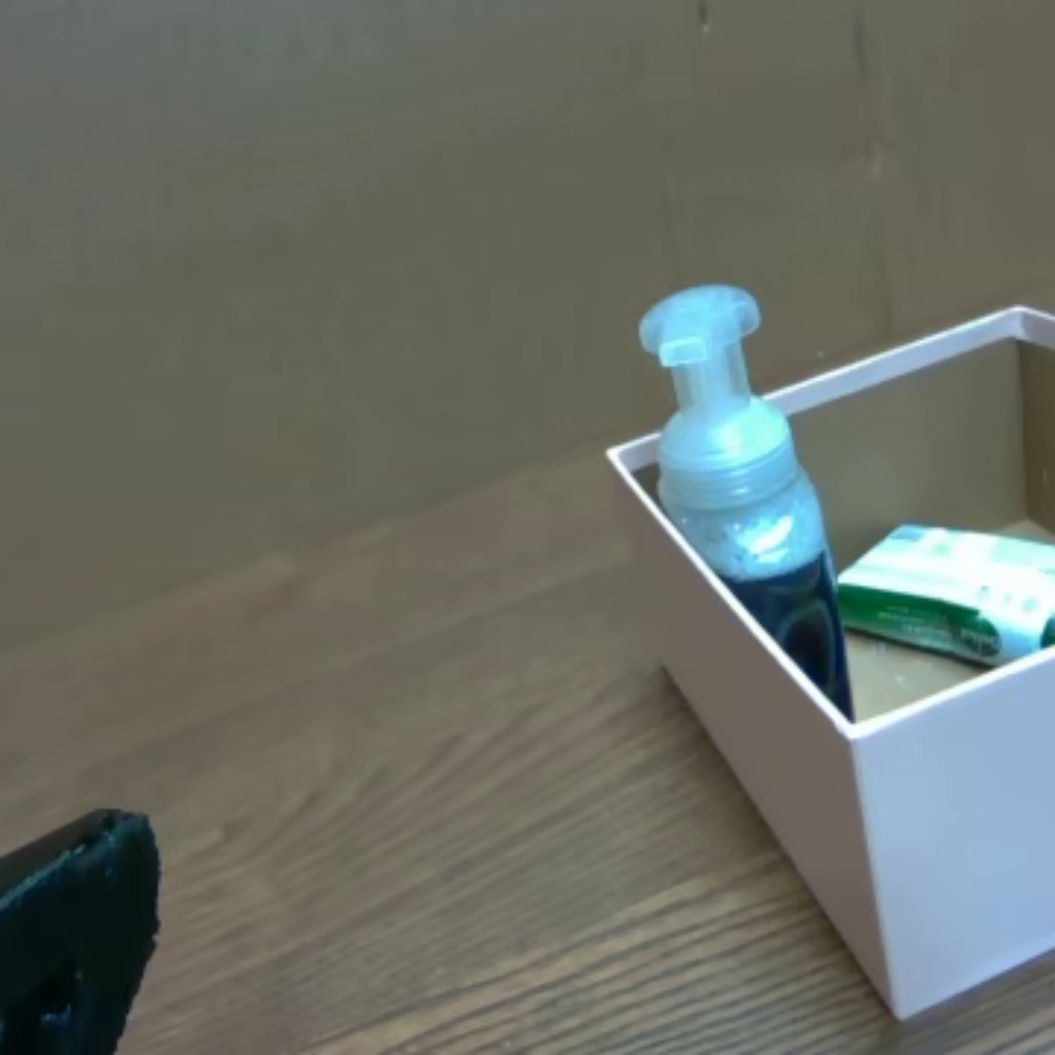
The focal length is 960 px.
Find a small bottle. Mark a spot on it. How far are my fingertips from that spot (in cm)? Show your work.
Where the fingertips would meet: pixel (599, 867), depth ≈ 9.5 cm
Small bottle: pixel (737, 493), depth ≈ 28.3 cm
Ahead = object depth - fingertip depth = 28.3 - 9.5 = 18.8 cm
Right of the fingertips ≈ 3.9 cm
Down from the fingertips ≈ -4.5 cm
Distance = √(ahead² + right² + down²) = √(18.8² + 3.9² + (-4.5)²) = 19.7 cm
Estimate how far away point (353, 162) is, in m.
0.524
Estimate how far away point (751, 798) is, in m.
0.326
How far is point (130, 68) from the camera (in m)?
0.476
